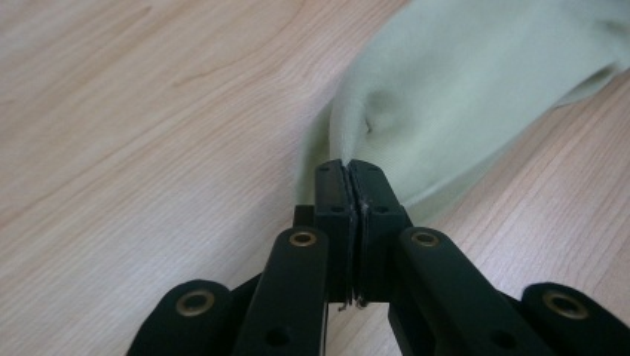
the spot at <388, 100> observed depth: 0.138 metres
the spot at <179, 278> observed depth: 0.141 metres
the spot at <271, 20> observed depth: 0.193 metres
